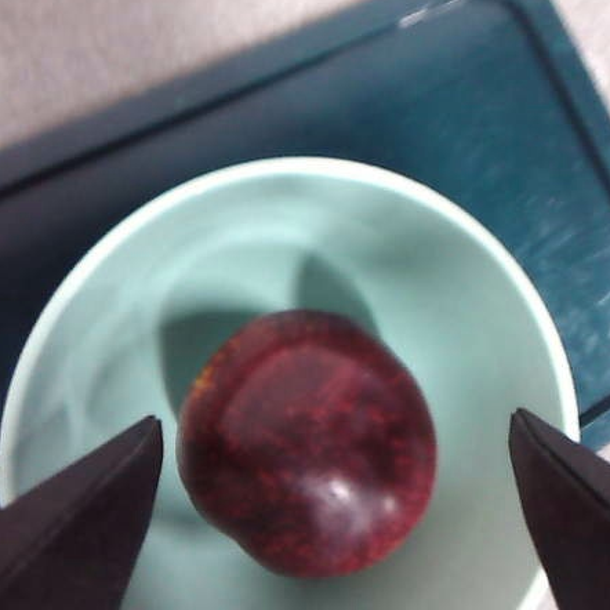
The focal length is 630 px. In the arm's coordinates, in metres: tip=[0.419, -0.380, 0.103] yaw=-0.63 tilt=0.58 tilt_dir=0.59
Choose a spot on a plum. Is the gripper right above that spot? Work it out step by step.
Plum: at (308, 463)
Going straight down, the gripper lands at: (335, 428)
Gap right in the picture ~ -0.006 m
Gap up in the picture ~ -0.007 m
Picture right, in the arm's axes = (cos(yaw), sin(yaw)) = (cos(-0.63), sin(-0.63)) = (0.808, -0.589)
Picture up, in the arm's axes = (-sin(yaw), cos(yaw)) = (0.589, 0.808)
Move = gap right * picture right + gap up * picture up = -0.006 * (0.808, -0.589) + (-0.007) * (0.589, 0.808) = (-0.009, -0.002) m
Goal = tip + move = (0.419, -0.380) + (-0.009, -0.002) = (0.410, -0.382) m
Length of the move = sqrt((-0.009)**2 + (-0.002)**2) = 0.009 m
Lined up (within 0.02 m)? 0.009 < 0.02, so yes
